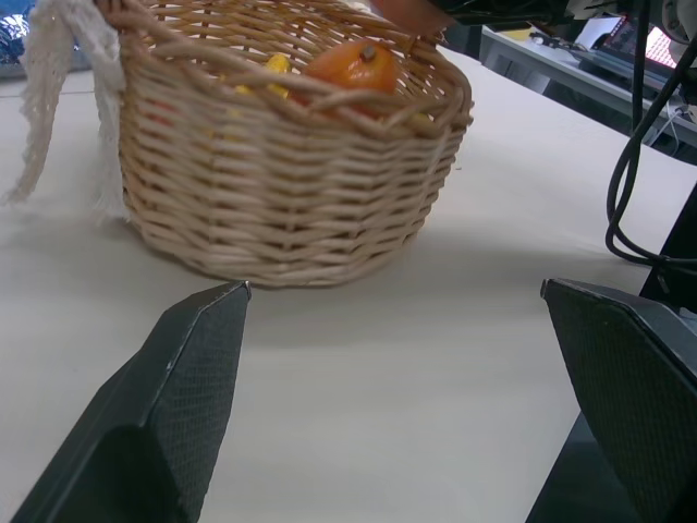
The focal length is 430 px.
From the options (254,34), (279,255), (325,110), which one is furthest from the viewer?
(254,34)

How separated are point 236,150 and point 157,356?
125 mm

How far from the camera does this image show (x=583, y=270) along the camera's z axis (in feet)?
1.07

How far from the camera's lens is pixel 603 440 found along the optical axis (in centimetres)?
7.8

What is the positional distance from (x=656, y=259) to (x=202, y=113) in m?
0.38

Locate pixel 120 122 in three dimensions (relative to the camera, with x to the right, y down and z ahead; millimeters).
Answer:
(-102, -63, 189)

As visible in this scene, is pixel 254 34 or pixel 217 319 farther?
pixel 254 34

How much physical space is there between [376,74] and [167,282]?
14.0 centimetres

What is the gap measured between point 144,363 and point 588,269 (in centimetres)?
34.4

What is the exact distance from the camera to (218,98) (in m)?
0.16

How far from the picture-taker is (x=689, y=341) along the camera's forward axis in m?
0.07

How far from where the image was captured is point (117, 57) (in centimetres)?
17.0

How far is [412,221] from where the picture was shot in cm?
22.3

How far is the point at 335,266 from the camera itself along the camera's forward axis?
21.9cm

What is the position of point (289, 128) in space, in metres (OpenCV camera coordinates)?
(-0.023, -0.053, 0.166)

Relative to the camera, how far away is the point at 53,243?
205 mm

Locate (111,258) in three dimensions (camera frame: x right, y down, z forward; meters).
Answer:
(-0.116, -0.002, 0.207)

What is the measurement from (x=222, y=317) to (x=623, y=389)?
0.07 metres

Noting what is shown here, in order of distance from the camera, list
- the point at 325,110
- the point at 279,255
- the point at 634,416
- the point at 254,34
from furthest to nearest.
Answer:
the point at 254,34, the point at 279,255, the point at 325,110, the point at 634,416

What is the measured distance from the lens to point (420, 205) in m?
0.22

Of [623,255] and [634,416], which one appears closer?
[634,416]

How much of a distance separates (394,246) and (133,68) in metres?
0.14

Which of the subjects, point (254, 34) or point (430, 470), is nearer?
point (430, 470)
